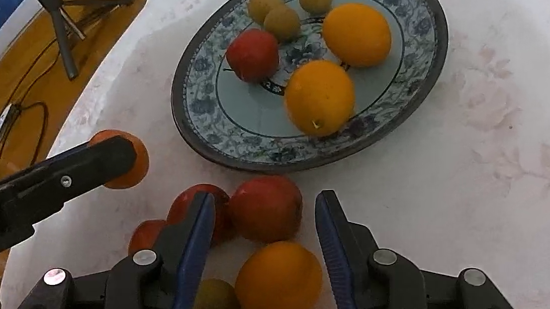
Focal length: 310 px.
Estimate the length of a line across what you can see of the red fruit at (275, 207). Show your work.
Real size ≈ 3.3 cm
Opposite edges: (226, 215), (303, 204)
Size in pixels = √((303 - 226)² + (215 - 204)²) = 78 px
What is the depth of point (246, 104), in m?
0.18
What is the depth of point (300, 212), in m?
0.12
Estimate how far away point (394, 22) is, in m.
0.17
